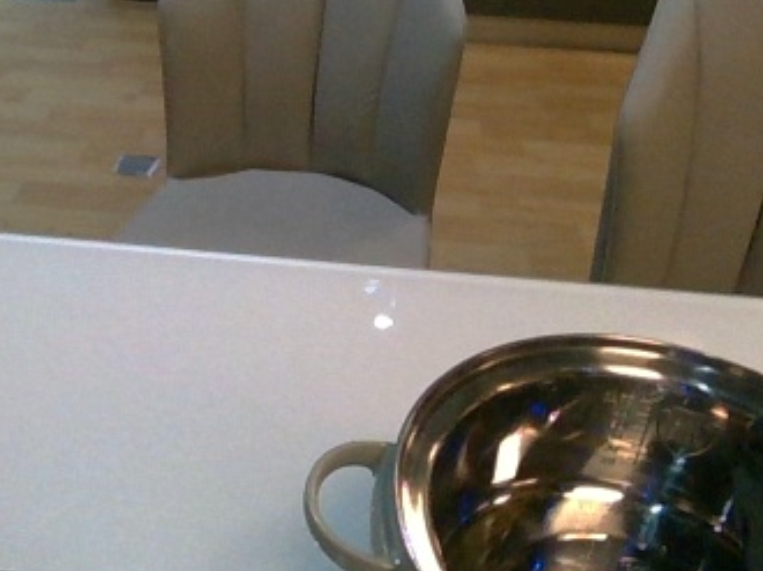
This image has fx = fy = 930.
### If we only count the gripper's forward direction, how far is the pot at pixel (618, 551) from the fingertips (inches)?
9.7 inches

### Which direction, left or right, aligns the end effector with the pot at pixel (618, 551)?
Right

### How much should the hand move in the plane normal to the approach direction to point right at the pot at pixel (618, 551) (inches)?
6.7 inches right, then 11.8 inches down

